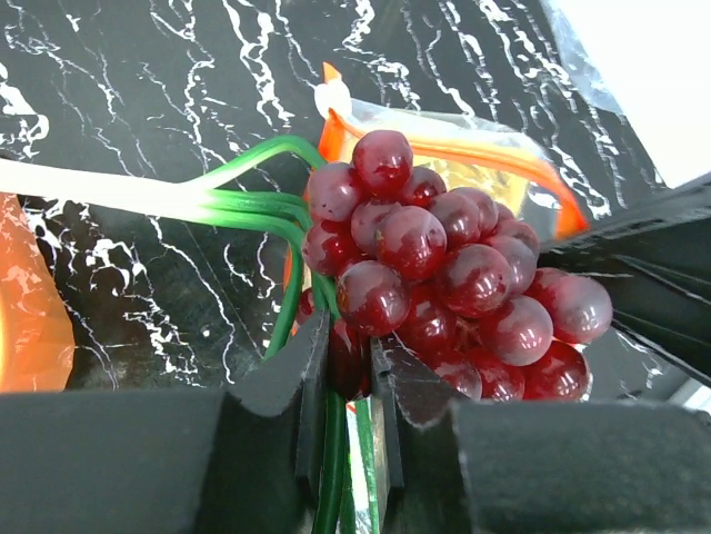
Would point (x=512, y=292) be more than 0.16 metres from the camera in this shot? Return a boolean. false
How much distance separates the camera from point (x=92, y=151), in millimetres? 345 millimetres
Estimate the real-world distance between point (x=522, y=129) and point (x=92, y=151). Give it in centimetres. 42.1 centimetres
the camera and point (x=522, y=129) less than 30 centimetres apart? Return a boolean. false
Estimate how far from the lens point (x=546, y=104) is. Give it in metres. 0.491 metres
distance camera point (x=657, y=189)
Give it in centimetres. 51.8 centimetres
